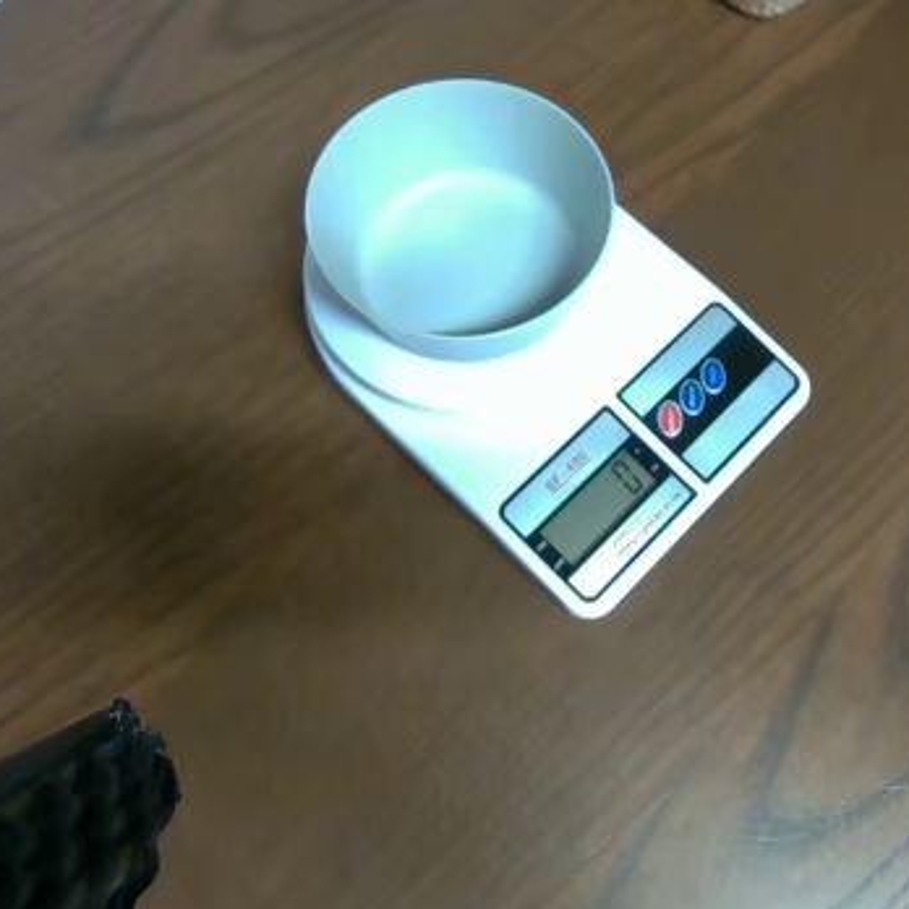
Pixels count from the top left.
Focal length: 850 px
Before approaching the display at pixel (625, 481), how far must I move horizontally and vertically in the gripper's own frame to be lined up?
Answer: 2.1 cm right, 9.3 cm down
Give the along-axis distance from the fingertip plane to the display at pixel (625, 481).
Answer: about 25.4 cm
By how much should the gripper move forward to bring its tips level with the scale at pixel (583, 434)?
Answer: about 26.5 cm
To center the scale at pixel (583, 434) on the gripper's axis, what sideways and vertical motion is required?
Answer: 0.3 cm right, 7.6 cm down
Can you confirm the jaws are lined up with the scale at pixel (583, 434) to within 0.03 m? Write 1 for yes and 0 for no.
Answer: 0
